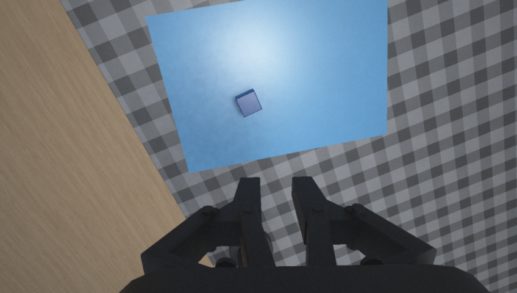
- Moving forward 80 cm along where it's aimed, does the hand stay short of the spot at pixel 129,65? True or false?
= false
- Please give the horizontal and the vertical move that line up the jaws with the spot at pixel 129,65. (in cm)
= left 20.8, up 4.6
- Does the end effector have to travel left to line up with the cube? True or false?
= true
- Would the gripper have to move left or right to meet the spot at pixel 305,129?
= right
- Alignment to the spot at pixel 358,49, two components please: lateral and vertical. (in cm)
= right 16.6, up 7.0
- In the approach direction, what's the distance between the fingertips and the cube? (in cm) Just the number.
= 28.9
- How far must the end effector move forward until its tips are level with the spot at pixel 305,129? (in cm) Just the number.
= 33.1
